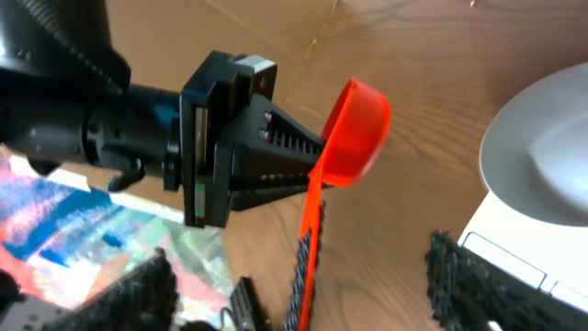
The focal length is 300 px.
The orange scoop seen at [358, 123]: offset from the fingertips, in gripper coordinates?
3.6 cm right, then 2.5 cm up, then 8.2 cm forward
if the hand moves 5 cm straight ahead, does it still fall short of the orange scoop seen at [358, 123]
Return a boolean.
true
